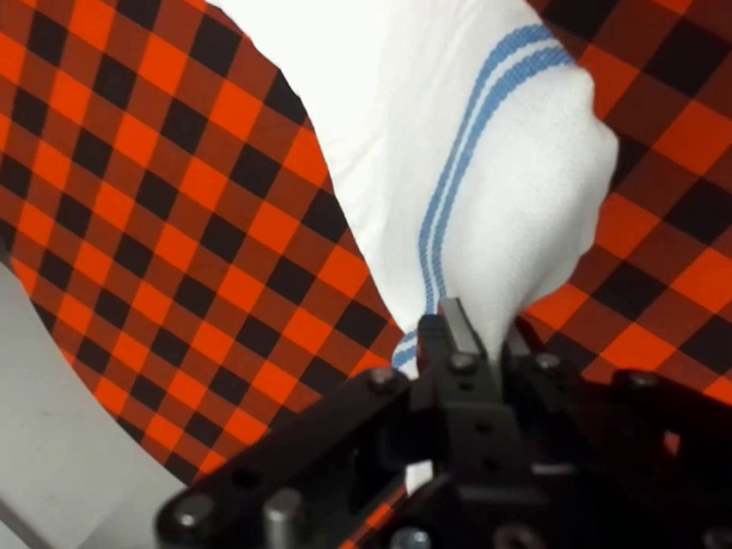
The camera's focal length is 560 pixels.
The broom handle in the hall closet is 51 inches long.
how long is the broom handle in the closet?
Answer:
51 inches
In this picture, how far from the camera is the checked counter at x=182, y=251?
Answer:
58.2 centimetres
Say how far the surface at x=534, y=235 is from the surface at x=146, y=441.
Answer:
67.1 centimetres
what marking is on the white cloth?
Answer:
It has blue stripes running across it.
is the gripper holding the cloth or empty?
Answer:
holding the cloth
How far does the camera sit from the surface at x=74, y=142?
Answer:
57.8 centimetres
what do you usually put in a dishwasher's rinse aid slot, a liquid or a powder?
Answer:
a liquid
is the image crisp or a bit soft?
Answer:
a bit soft and blurry
